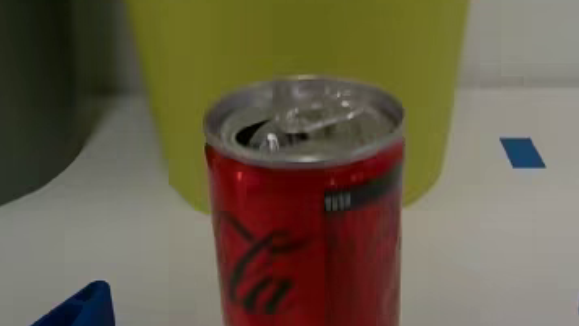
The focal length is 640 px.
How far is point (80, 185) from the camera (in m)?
0.34
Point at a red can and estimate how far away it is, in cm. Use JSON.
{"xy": [305, 201], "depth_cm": 14.5}
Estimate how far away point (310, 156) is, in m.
0.14
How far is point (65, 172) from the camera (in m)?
0.35
